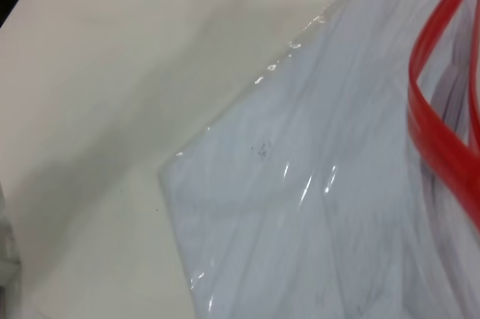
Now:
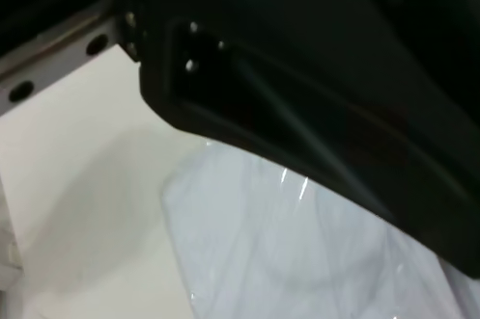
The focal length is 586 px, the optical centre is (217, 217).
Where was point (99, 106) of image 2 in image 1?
[97, 99]
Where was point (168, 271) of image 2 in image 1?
[169, 267]
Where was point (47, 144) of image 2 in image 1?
[44, 138]
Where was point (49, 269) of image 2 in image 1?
[48, 265]
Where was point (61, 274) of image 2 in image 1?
[59, 270]
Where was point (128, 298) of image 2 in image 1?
[128, 294]
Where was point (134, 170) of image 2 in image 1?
[133, 164]
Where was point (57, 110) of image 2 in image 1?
[54, 103]
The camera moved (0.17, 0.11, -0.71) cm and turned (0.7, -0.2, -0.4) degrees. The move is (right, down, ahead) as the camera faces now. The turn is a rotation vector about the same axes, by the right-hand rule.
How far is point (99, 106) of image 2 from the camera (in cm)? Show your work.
Same point in image 1: (97, 99)
Lens distortion: small
Corrected for the turn = (97, 99) rotated by (-0.7, 0.2, 0.4) degrees = (100, 106)
Disparity in x = 100 - 99 = 1 px, too small to triangulate
Depth by eye ≈ 50.4 cm
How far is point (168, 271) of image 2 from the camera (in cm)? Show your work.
Same point in image 1: (169, 267)
Lens distortion: small
Corrected for the turn = (169, 267) rotated by (-0.7, 0.2, 0.4) degrees = (171, 274)
Disparity in x = 171 - 168 = 3 px, too small to triangulate
Depth by eye ≈ 38.0 cm
